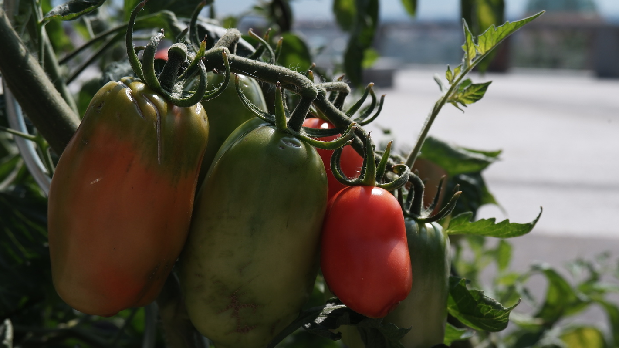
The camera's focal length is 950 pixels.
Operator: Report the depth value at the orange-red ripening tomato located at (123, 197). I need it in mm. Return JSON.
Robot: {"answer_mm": 357}
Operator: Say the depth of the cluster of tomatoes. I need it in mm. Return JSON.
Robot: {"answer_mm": 367}
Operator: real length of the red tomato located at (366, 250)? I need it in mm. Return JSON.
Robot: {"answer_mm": 51}
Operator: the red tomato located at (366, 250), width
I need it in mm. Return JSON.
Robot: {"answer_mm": 33}
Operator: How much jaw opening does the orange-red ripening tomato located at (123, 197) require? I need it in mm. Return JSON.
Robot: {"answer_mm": 53}
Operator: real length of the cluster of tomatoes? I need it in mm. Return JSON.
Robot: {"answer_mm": 156}
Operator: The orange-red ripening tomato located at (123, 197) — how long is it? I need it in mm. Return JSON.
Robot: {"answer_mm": 87}
